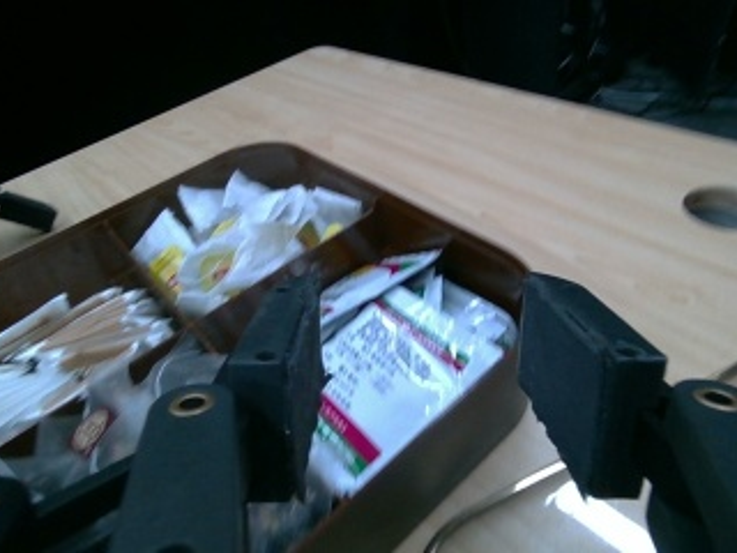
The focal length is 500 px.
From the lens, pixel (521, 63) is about 1.573 m away.
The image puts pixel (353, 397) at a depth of 0.201 m.
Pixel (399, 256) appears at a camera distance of 0.285 m.
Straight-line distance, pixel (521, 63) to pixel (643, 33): 0.552 m.
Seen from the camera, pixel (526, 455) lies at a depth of 0.222 m.
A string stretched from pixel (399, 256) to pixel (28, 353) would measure 0.200 m.
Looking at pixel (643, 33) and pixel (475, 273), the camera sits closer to pixel (475, 273).
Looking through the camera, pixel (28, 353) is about 0.258 m away.
